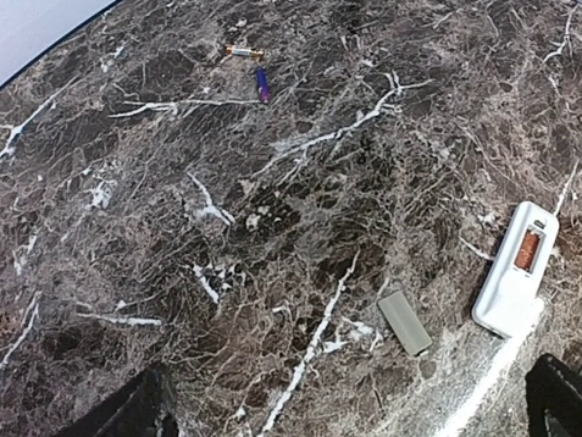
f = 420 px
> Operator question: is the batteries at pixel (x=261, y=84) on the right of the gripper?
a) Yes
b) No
b
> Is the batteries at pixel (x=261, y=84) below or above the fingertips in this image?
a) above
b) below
a
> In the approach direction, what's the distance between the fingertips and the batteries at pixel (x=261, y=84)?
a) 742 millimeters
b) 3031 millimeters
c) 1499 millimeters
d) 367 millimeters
d
